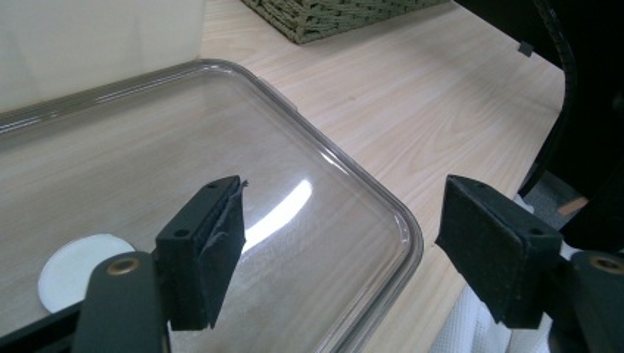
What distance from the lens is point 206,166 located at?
188mm

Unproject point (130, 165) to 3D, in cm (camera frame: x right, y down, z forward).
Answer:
(-10.0, -0.6, 17.4)

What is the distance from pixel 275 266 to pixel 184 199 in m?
0.061

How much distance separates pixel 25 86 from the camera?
16.4 cm

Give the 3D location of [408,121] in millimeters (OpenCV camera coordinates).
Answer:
(83, -48, 278)

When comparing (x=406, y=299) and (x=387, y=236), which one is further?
(x=387, y=236)

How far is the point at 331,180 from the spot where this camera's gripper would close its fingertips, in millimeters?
97

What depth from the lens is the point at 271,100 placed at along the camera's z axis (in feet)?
0.786

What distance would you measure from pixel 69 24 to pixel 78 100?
46mm

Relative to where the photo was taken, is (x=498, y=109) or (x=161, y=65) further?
(x=498, y=109)

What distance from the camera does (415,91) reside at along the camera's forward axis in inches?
12.31

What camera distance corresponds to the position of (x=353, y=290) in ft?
0.553

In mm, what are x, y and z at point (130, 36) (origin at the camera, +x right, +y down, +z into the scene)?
(-106, -82, 184)

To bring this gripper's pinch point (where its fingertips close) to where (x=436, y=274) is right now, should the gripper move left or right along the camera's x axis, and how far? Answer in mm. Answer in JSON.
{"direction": "right", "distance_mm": 64}

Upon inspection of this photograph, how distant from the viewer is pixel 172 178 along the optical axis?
6.95 inches

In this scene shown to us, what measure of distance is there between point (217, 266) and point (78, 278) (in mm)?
91

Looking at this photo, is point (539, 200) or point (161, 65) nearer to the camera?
point (161, 65)

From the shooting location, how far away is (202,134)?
0.660ft

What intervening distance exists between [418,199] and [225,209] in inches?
6.68

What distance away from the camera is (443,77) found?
1.144 ft

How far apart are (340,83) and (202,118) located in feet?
0.426

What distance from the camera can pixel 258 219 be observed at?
0.581 ft

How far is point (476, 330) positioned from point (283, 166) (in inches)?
5.96

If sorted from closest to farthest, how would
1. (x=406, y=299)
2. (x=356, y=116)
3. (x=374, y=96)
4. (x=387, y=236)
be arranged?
(x=406, y=299) → (x=387, y=236) → (x=356, y=116) → (x=374, y=96)

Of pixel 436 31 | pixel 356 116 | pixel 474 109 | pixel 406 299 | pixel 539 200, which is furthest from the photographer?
pixel 539 200

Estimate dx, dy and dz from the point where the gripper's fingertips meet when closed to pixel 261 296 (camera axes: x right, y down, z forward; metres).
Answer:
(-0.034, 0.050, 0.039)

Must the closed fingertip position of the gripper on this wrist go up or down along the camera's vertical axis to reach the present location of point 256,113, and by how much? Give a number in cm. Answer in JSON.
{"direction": "up", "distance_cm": 5.2}
